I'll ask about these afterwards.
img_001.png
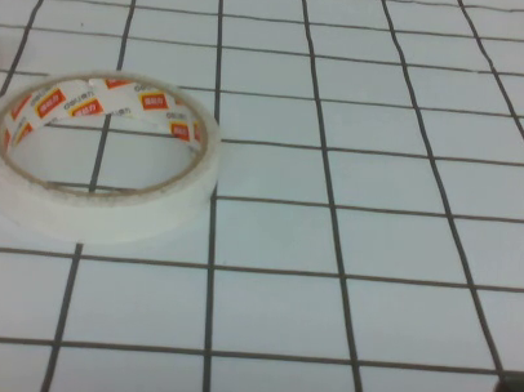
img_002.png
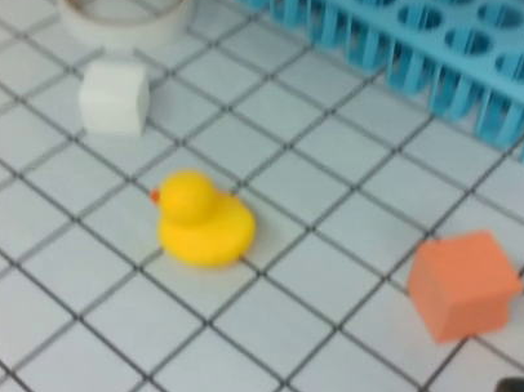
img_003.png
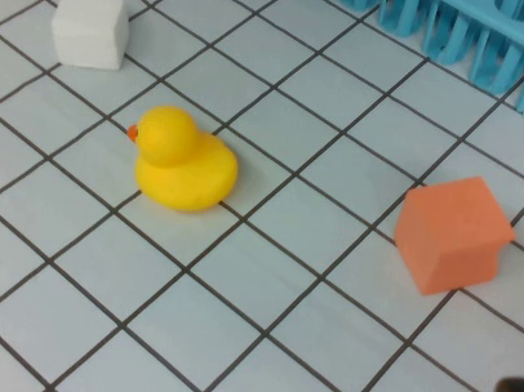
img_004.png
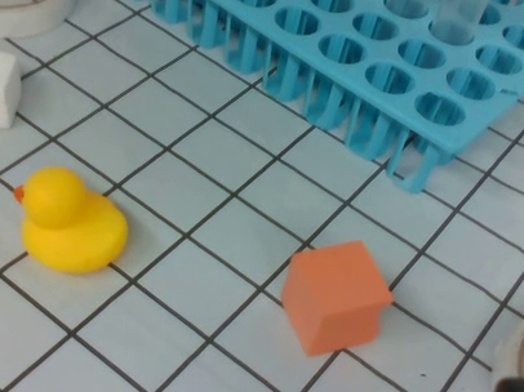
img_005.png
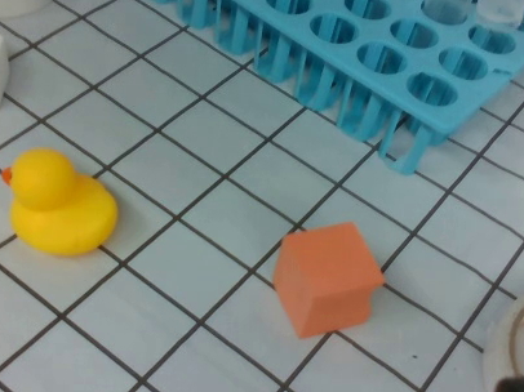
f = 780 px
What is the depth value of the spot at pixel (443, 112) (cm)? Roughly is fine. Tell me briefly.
I'd estimate 41 cm.

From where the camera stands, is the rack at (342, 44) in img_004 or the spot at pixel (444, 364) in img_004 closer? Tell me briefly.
The spot at pixel (444, 364) in img_004 is nearer.

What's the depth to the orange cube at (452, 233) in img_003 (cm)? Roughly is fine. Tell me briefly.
34 cm.

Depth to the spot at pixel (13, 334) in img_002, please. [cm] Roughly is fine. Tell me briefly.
Approximately 36 cm.

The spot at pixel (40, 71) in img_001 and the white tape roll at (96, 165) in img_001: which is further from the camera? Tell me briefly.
That's the spot at pixel (40, 71) in img_001.

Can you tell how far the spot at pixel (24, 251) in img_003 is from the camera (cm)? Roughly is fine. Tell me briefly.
Looks like 36 cm.

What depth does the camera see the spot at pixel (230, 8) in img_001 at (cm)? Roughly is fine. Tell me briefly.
It's 45 cm away.

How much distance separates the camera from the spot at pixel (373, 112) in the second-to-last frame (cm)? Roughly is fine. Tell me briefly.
I'd say 45 cm.

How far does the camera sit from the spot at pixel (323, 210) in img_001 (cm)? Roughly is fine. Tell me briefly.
Maybe 32 cm.

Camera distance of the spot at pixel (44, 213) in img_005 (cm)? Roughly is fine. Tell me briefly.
Around 35 cm.

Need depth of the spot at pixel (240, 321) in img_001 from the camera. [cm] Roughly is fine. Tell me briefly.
I'd estimate 26 cm.

